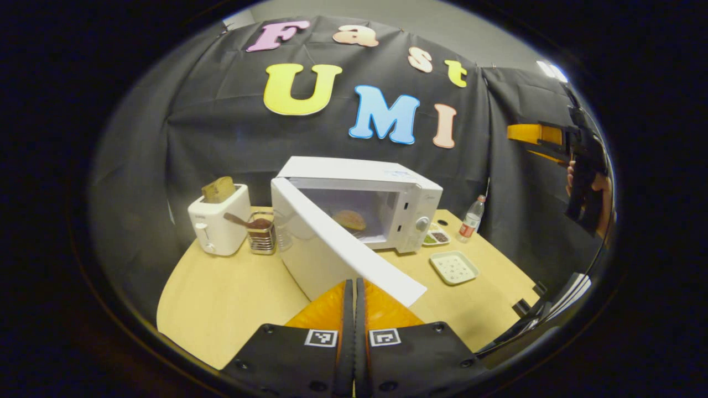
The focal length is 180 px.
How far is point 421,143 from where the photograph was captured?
878 mm

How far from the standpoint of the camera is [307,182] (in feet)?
1.249

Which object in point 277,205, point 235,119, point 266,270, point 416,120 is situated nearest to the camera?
point 277,205

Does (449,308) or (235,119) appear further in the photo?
(235,119)

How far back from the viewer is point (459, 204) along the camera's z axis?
109.6 centimetres

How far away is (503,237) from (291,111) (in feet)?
4.647

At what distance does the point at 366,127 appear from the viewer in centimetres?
76.6

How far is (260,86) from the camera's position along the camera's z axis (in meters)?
0.514

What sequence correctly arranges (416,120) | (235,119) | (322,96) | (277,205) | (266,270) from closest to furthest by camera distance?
(277,205) → (266,270) → (235,119) → (322,96) → (416,120)

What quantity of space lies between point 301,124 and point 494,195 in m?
1.165

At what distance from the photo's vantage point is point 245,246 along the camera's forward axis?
0.479m

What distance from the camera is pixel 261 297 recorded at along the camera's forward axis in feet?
1.060

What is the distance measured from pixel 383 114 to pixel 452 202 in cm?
79.2

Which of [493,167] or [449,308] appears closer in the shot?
[449,308]

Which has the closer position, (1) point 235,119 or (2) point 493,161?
(1) point 235,119

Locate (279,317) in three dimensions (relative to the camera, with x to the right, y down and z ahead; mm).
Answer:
(-165, 290, 282)

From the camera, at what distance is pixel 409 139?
33.28 inches

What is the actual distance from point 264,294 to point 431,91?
1251 millimetres

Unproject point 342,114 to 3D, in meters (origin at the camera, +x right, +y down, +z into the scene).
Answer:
(-0.055, -0.440, 0.703)

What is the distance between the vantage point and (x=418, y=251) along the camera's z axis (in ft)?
1.884

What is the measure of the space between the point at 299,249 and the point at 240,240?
1.144 feet

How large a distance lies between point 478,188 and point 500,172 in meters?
0.241

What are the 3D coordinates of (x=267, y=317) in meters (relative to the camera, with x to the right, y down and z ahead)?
(-0.190, 0.291, 0.273)
